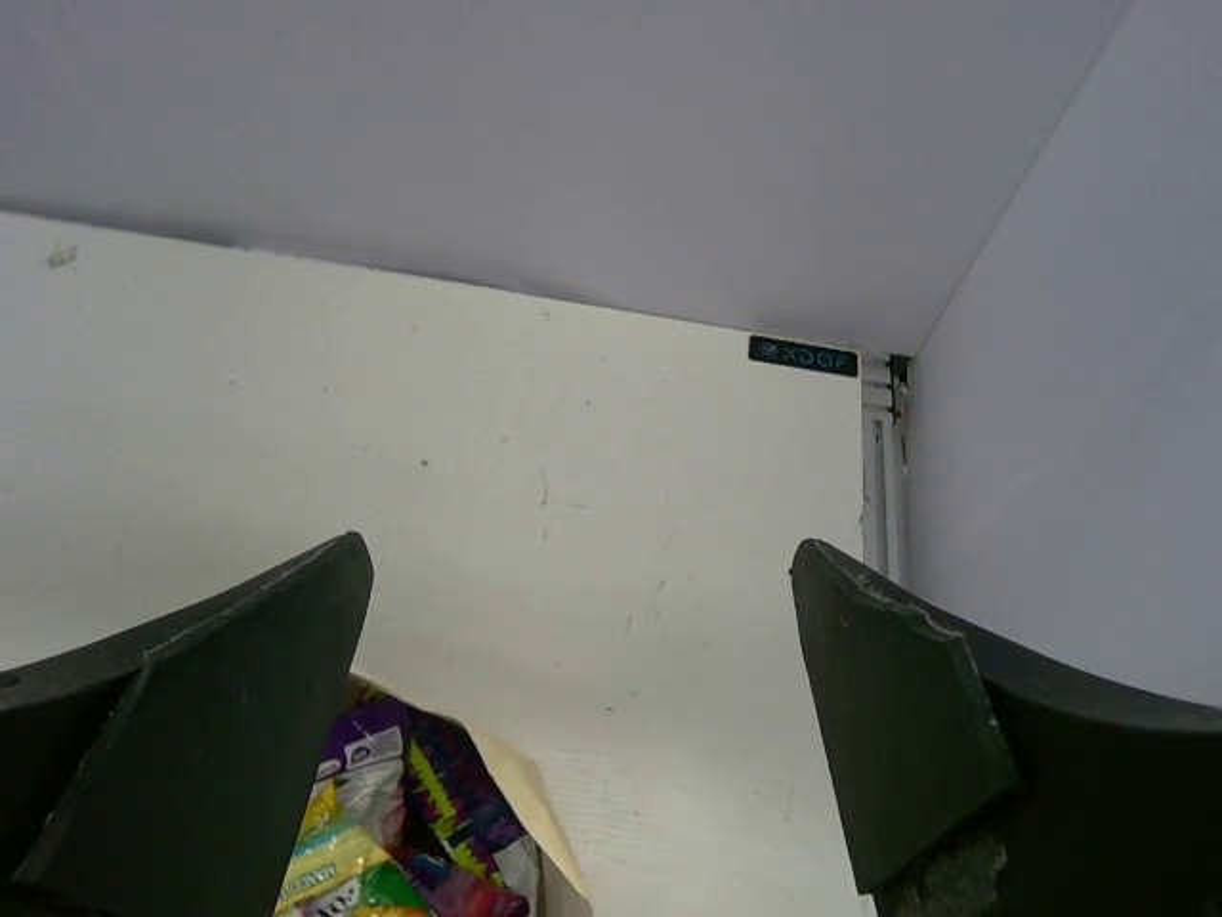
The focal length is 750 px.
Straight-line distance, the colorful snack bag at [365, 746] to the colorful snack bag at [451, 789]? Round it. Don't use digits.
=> five centimetres
